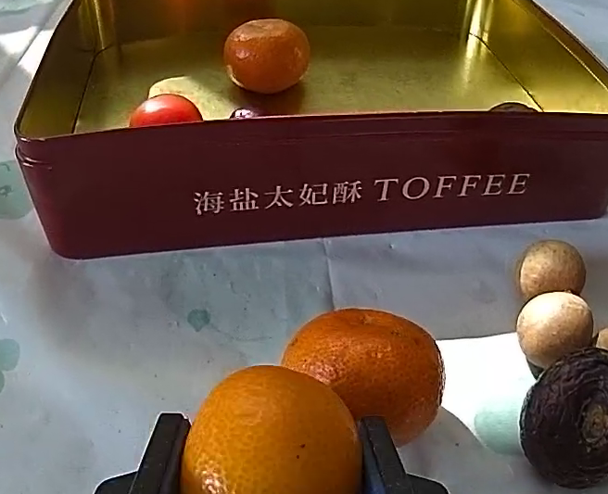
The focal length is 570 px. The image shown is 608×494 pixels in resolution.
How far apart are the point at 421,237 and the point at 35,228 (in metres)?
0.148

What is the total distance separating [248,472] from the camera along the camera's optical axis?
3.57 inches

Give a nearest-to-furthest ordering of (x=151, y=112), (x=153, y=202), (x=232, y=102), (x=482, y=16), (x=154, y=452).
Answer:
(x=154, y=452) → (x=153, y=202) → (x=151, y=112) → (x=232, y=102) → (x=482, y=16)

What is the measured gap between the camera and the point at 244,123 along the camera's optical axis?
167 mm

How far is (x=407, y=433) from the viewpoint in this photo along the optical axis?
0.134m

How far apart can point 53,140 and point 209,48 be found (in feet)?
0.562

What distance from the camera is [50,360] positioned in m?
0.164

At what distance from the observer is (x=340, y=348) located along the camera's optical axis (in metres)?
0.134

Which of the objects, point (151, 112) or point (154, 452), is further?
point (151, 112)

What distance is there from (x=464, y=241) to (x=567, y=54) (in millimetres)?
119

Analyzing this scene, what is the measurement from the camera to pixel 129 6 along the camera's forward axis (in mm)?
297

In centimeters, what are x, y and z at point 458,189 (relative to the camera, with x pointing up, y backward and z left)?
(2.1, -19.8, -5.5)

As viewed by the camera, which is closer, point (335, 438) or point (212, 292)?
point (335, 438)

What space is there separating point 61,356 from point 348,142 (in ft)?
0.370

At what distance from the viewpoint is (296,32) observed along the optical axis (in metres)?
0.264

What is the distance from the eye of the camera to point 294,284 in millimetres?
189

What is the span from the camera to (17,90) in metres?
0.283

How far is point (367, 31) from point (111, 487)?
309 mm

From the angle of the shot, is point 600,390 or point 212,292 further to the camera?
point 212,292

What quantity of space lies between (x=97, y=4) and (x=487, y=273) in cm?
25.0

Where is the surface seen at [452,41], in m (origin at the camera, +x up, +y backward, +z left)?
(0.128, -0.329, -0.093)

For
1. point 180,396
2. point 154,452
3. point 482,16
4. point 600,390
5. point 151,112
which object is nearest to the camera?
point 154,452

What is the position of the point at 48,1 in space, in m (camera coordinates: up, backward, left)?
(0.194, -0.381, 0.194)
